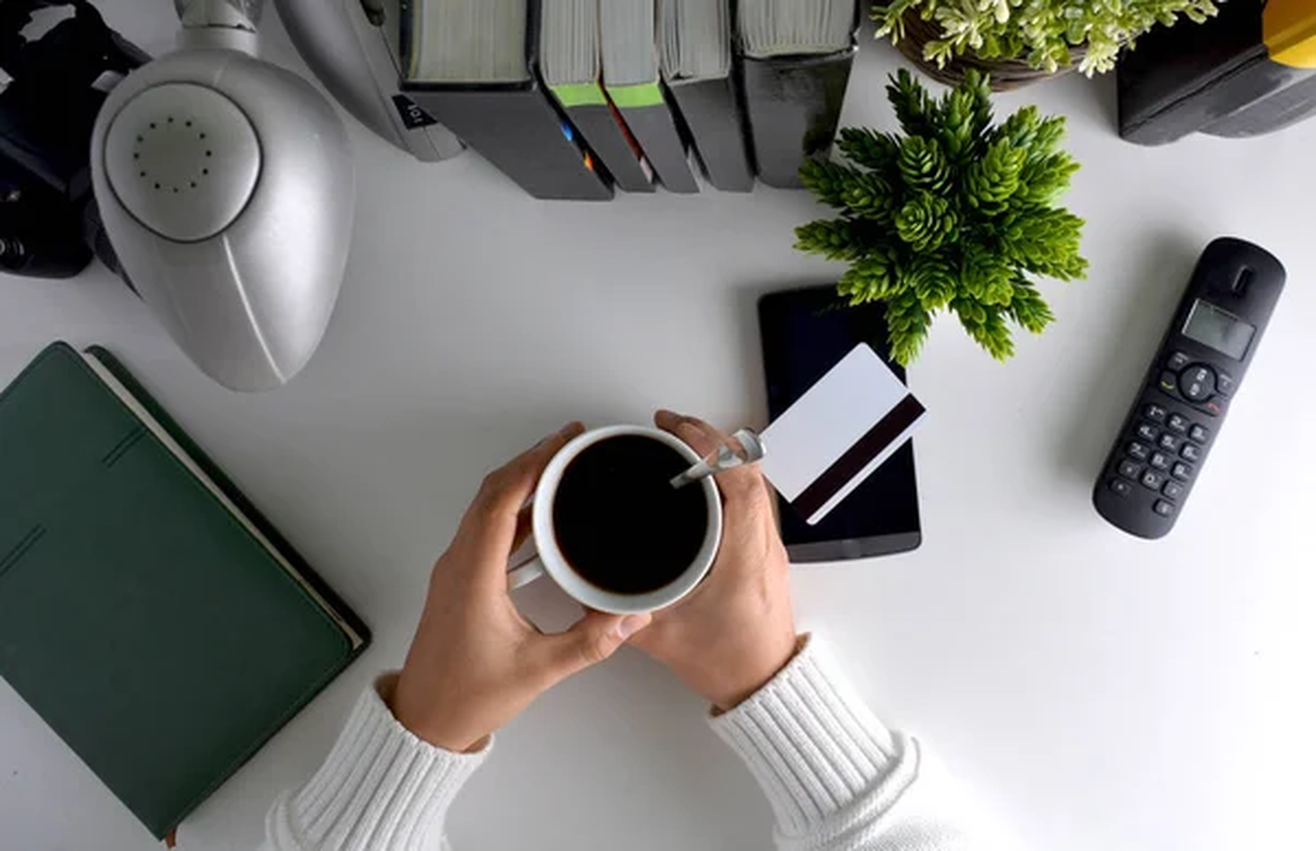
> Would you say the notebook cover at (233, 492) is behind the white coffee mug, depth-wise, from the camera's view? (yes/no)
yes
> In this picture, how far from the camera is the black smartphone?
roughly 25.0 inches
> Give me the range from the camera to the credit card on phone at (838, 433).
roughly 24.3 inches
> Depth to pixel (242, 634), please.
roughly 24.9 inches
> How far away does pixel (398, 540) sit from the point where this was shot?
roughly 25.5 inches
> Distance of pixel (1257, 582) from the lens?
roughly 24.7 inches
